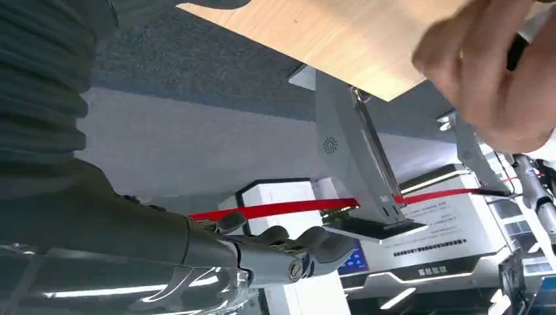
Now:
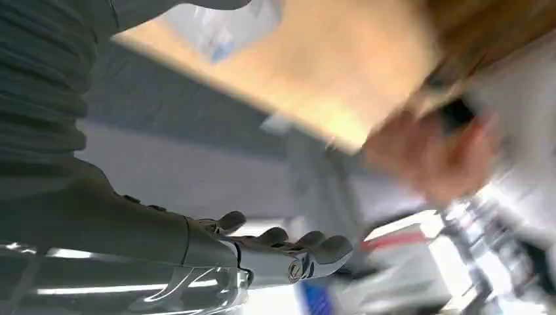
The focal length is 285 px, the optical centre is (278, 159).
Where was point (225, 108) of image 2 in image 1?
[248, 70]
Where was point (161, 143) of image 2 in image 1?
[189, 110]
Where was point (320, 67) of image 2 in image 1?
[348, 7]
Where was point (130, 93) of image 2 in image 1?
[154, 61]
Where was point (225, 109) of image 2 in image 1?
[249, 70]
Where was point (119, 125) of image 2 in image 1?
[147, 95]
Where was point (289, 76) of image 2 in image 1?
[313, 20]
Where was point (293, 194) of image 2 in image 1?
[323, 154]
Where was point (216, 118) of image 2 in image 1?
[241, 81]
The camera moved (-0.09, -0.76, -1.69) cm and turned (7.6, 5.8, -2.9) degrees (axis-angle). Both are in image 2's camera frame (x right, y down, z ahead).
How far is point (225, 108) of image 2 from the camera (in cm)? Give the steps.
Same point in image 1: (248, 70)
Lens distortion: small
With the camera's turn undone = (248, 70) rotated by (-7.6, -5.8, 2.9) degrees = (223, 107)
Disparity in x = 223 - 225 = -2 px, too small to triangulate
Estimated depth ≈ 156.4 cm
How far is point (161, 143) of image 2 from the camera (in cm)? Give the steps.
Same point in image 1: (189, 110)
Lens distortion: small
With the camera's turn undone = (189, 110) rotated by (-7.6, -5.8, 2.9) degrees = (160, 142)
Disparity in x = 160 - 161 = -1 px, too small to triangulate
Estimated depth ≈ 167.2 cm
